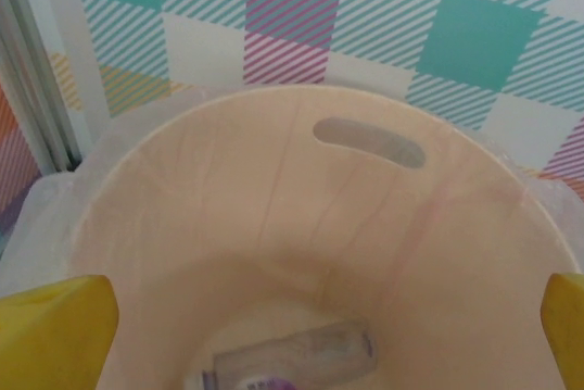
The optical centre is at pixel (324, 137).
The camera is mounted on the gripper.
Tell me the x, y and z of the slot handle as seen from the camera, in millimeters, with x forward, y left, z up. 337, -35, -5
